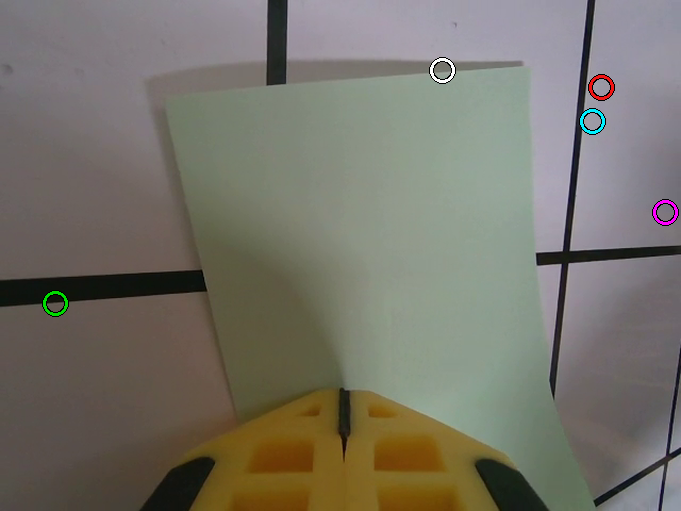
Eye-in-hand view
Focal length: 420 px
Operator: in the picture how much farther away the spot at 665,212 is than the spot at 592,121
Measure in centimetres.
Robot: The spot at 665,212 is 3.3 cm farther back.
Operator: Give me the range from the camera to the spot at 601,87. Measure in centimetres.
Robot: It's 13.3 cm away.
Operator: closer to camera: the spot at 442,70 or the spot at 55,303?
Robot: The nearer one is the spot at 55,303.
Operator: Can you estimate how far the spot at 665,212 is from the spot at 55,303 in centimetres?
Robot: Around 20.3 cm, point to point.
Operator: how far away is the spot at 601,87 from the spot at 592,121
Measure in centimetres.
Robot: I get 1.1 cm.
